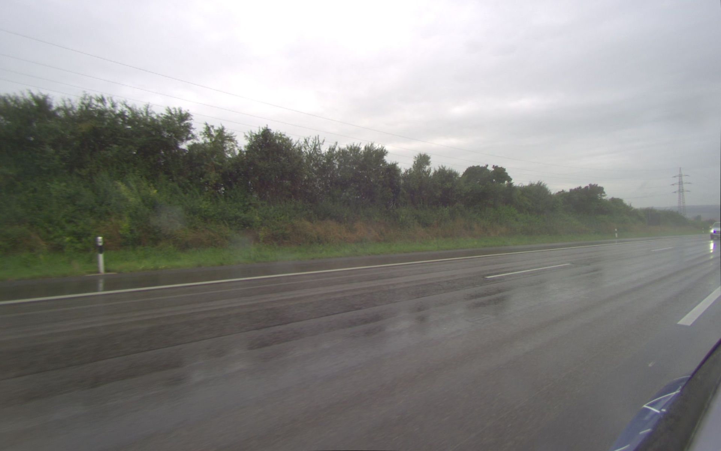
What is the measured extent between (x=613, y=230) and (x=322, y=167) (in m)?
43.9

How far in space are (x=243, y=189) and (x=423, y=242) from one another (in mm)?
11445

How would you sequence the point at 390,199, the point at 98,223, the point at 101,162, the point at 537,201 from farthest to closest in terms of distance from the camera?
the point at 537,201 → the point at 390,199 → the point at 101,162 → the point at 98,223

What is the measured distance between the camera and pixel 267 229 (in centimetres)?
1853

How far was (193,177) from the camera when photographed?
19.6 meters

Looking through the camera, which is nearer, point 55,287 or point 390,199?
point 55,287

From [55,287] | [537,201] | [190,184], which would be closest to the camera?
[55,287]

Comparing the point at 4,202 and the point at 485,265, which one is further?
the point at 4,202

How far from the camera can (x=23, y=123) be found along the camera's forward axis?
51.2 feet

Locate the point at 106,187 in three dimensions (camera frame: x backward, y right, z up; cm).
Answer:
(-1519, -1015, 131)

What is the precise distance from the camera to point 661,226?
6482 cm

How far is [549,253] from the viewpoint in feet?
58.2

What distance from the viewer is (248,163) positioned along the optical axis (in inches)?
831

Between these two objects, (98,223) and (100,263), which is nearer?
(100,263)

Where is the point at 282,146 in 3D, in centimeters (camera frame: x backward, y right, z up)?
(-2229, -437, 433)

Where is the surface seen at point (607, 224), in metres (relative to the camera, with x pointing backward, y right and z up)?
(-49.53, 33.42, -0.37)

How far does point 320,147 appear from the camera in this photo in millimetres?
24917

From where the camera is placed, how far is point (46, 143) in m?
15.5

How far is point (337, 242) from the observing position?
20.1 metres

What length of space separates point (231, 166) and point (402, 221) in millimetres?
12086

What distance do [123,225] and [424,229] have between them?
61.8 ft

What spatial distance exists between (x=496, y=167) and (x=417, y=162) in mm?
9626

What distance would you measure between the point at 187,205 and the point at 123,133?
475 centimetres
